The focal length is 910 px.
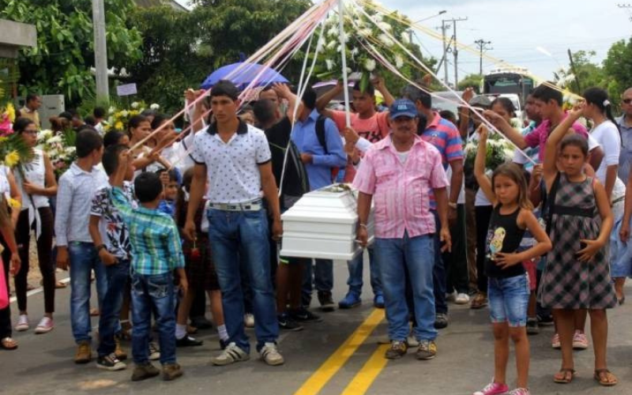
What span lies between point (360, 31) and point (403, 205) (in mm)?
1836

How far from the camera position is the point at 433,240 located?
7.25m

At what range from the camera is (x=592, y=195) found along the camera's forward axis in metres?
6.32

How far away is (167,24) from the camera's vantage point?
30562 mm

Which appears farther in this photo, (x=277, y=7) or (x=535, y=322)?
(x=277, y=7)

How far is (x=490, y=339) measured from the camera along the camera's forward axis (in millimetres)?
7668

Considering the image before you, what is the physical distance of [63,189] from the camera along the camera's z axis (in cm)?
732

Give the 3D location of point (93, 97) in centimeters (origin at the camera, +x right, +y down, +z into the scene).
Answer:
(-511, -230, 2084)

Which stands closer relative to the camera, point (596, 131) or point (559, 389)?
point (559, 389)

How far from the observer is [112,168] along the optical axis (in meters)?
7.09

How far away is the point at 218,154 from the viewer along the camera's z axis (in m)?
6.91

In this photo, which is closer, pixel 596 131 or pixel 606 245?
pixel 606 245

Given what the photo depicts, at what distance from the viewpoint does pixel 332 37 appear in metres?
8.14

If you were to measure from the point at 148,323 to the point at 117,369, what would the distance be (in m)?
0.58

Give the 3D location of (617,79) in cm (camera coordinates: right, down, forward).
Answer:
(1817, -712, 5466)

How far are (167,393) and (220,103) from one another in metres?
2.16

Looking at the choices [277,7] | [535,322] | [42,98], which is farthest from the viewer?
[277,7]

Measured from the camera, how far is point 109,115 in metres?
11.2

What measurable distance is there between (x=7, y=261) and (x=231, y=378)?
2818 mm

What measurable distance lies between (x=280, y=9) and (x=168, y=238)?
2461 cm

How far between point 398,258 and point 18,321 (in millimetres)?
4026

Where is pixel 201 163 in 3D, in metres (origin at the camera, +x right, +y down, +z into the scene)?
(-0.90, -0.27, 7.10)

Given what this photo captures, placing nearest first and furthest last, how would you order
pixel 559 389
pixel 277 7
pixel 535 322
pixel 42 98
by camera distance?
pixel 559 389 → pixel 535 322 → pixel 42 98 → pixel 277 7
